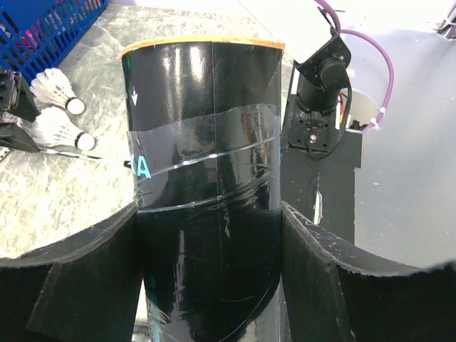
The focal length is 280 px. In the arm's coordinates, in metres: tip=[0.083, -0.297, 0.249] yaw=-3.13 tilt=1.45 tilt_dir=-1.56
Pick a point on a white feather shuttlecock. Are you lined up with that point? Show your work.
White feather shuttlecock: at (53, 128)
Where the gripper would land if lowered straight down: (215, 205)
Gap right in the picture ≈ -0.273 m
Gap up in the picture ≈ 0.219 m
Picture right, in the arm's axes = (cos(yaw), sin(yaw)) = (cos(-3.13), sin(-3.13)) = (-1.000, -0.012)
Picture up, in the arm's axes = (-sin(yaw), cos(yaw)) = (0.012, -1.000)
Move = gap right × picture right + gap up × picture up = -0.273 × (-1.000, -0.012) + 0.219 × (0.012, -1.000) = (0.276, -0.216) m
New position = tip + move = (0.083, -0.297) + (0.276, -0.216) = (0.359, -0.513) m
Distance to move = √(0.276² + (-0.216)²) = 0.350 m
Lined up (within 0.02 m)? 0.350 ≥ 0.02, so no
